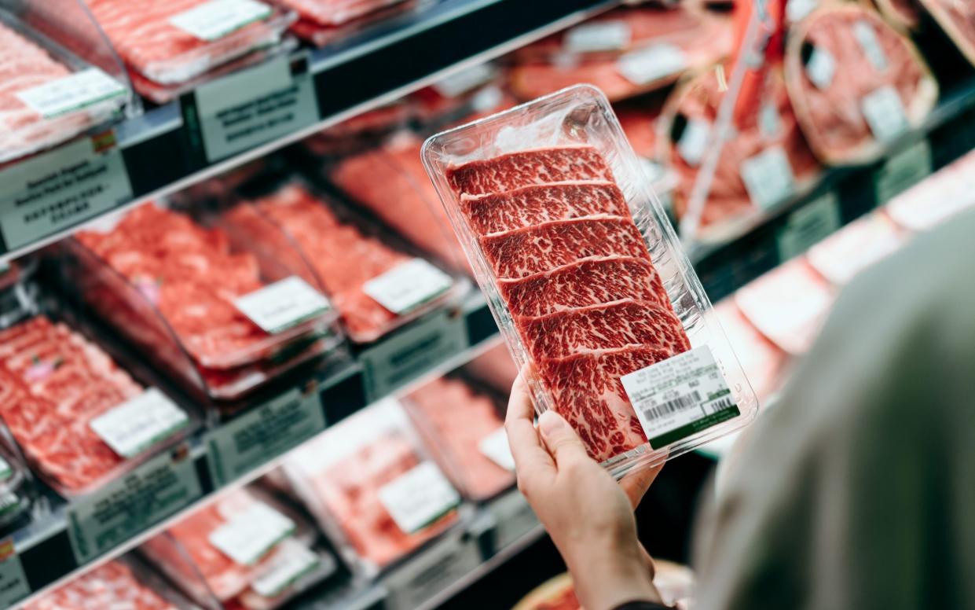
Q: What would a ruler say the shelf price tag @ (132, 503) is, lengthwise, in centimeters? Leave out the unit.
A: 10.0
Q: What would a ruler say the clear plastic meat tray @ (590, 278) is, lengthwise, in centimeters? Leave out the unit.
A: 24.0
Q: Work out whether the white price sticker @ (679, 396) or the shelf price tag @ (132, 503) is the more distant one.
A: shelf price tag
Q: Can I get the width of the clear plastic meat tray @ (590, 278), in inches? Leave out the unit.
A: 4.8
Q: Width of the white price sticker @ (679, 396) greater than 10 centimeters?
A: no
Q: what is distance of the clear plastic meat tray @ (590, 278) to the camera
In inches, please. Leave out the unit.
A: 35.9
